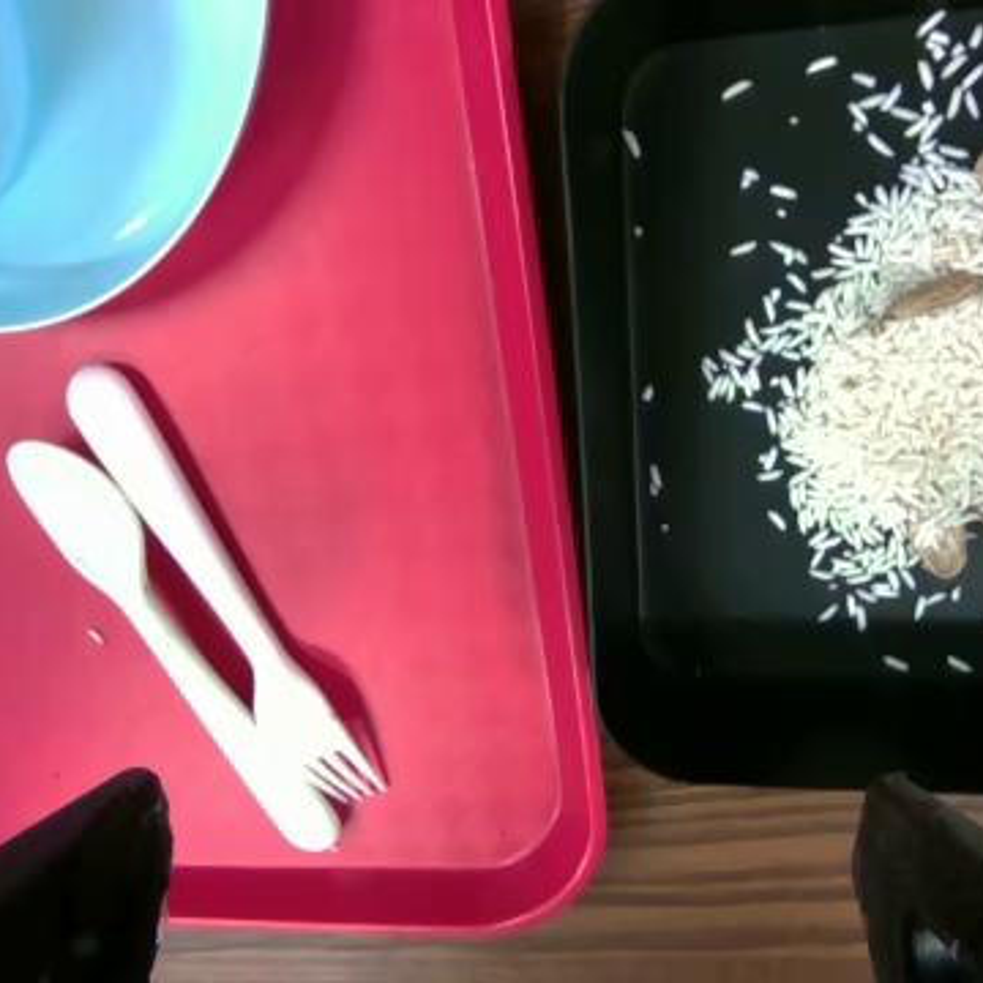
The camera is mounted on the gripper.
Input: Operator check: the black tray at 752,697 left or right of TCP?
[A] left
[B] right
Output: [B]
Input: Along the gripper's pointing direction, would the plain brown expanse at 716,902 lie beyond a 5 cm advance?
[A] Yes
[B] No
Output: [A]
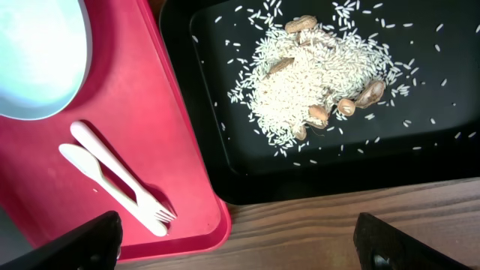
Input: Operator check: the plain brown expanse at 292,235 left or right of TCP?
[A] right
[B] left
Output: [A]
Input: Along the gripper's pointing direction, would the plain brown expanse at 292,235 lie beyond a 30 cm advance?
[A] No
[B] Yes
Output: [A]
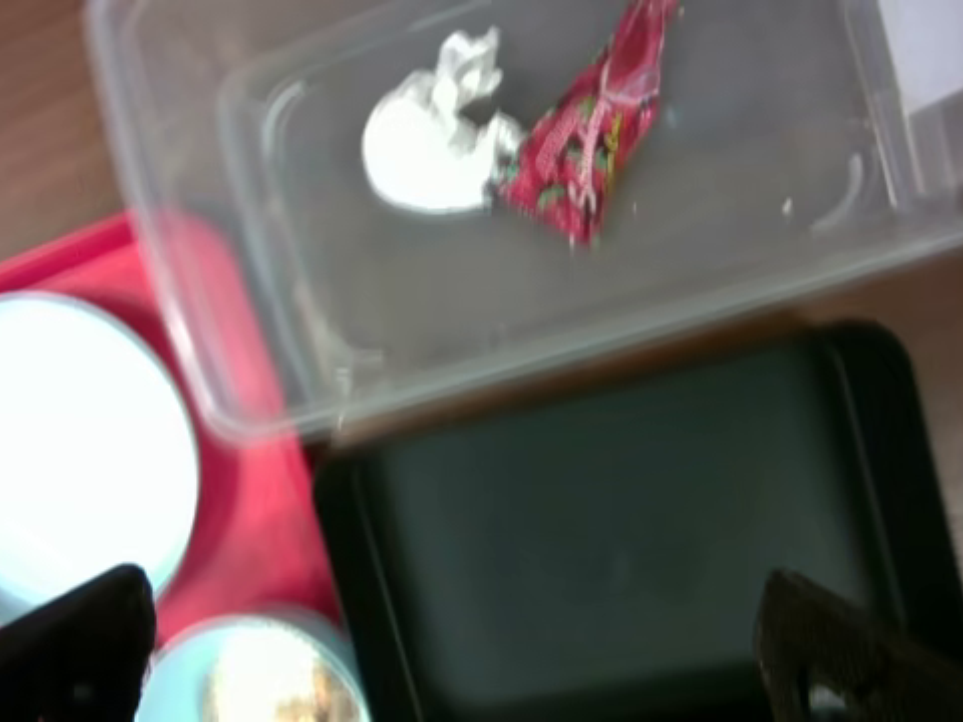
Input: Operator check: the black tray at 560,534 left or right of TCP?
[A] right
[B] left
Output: [A]
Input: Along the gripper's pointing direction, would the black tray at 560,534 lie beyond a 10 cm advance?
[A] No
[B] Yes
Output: [B]
